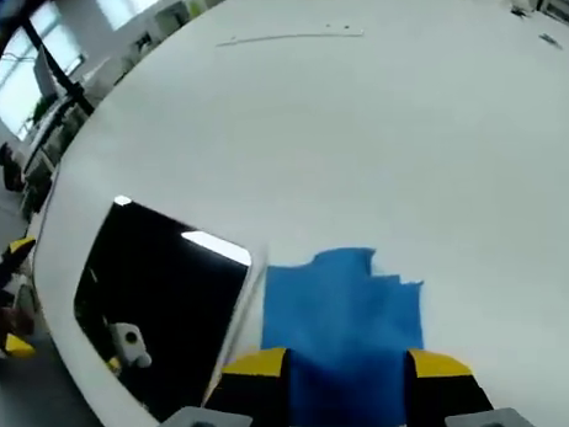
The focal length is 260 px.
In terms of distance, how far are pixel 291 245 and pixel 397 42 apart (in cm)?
31.2

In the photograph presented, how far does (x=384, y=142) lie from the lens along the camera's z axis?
0.20 meters

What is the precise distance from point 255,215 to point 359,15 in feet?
1.37

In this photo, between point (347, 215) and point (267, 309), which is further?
point (347, 215)

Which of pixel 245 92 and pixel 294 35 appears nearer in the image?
pixel 245 92

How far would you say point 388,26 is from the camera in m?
0.31

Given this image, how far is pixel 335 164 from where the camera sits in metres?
0.20

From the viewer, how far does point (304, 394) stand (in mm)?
113

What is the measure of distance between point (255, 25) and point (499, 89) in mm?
471

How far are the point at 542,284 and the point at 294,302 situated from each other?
0.557ft

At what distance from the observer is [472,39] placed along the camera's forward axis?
0.25 meters

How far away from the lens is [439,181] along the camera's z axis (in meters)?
0.17

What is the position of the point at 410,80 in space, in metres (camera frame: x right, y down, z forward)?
(0.126, -0.147, 0.228)

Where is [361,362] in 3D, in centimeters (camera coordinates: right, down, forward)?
(3.6, 7.5, 11.1)

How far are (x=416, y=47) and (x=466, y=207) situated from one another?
0.25 m

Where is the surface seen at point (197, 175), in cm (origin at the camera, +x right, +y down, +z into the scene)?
(-8.6, -3.8, 24.5)

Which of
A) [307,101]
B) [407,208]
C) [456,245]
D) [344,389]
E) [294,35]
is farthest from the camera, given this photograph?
[294,35]

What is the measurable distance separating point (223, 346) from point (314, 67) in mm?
306

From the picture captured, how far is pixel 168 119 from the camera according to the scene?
13.01 inches

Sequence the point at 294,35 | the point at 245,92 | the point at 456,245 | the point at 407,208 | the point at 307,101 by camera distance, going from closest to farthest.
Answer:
the point at 456,245, the point at 407,208, the point at 307,101, the point at 245,92, the point at 294,35

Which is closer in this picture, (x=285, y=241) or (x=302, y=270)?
(x=302, y=270)

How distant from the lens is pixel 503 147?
0.528 ft

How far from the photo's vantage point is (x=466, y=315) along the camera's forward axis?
0.389 feet
